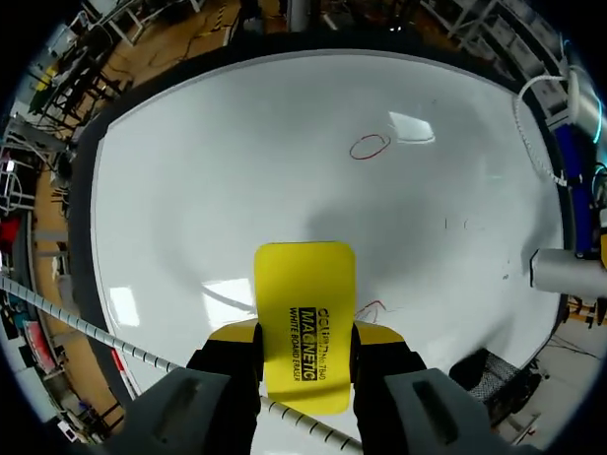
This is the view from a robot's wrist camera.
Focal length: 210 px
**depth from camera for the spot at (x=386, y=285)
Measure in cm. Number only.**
17.6

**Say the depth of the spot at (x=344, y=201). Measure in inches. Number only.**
7.2

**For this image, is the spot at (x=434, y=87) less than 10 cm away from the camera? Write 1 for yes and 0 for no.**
0

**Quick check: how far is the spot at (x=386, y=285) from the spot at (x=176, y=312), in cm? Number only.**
21.3

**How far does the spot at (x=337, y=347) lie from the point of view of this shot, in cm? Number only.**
8.7

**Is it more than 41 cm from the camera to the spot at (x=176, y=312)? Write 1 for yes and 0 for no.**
0

